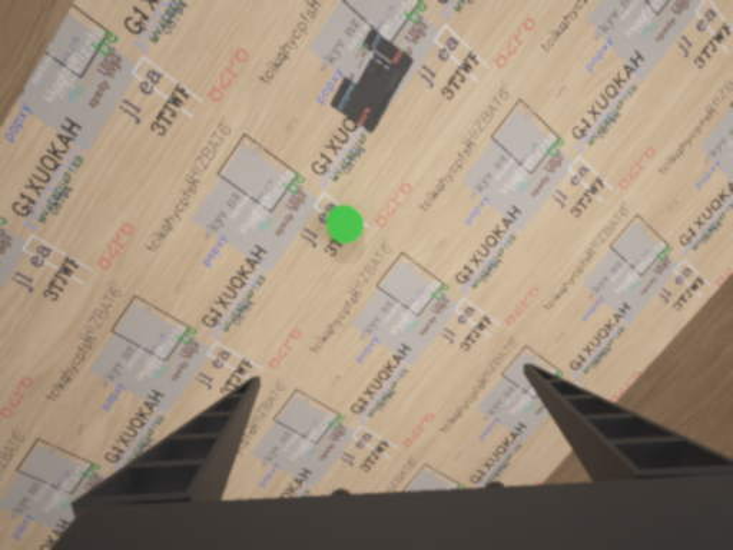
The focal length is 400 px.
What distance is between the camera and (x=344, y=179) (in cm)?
44.5

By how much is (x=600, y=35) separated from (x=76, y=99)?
0.55 metres

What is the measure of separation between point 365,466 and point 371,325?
204mm

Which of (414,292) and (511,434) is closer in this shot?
(414,292)

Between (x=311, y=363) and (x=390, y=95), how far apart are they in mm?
321

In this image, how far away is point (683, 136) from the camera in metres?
0.49

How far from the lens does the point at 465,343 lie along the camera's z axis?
1.705ft

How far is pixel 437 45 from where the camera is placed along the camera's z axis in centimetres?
42.3

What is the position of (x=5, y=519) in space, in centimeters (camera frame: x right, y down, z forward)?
(-44.2, 29.8, 49.3)

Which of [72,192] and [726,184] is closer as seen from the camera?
[72,192]

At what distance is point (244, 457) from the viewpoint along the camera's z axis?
51.7cm

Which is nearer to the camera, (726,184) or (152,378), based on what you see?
(152,378)

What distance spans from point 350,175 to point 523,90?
21.4 cm

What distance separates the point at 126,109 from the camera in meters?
0.40

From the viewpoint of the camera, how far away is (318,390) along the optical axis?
508 millimetres

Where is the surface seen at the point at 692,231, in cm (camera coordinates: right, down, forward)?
(42.3, -5.7, 52.4)

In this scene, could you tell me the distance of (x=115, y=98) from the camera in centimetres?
39.5
